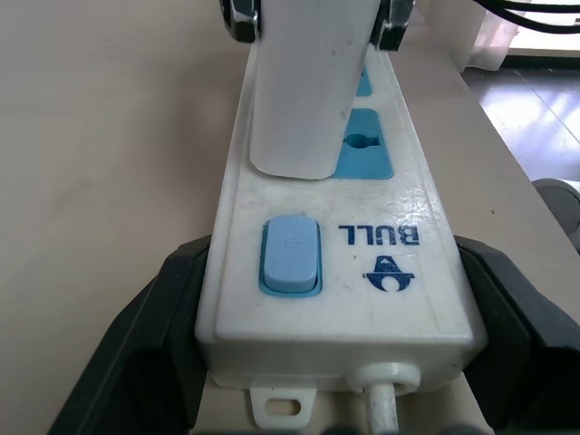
the spot at pixel (267,359) camera distance - 2.9 in
the spot at pixel (564,241) depth estimate - 4.8 in
the spot at pixel (178,294) depth - 2.7 in
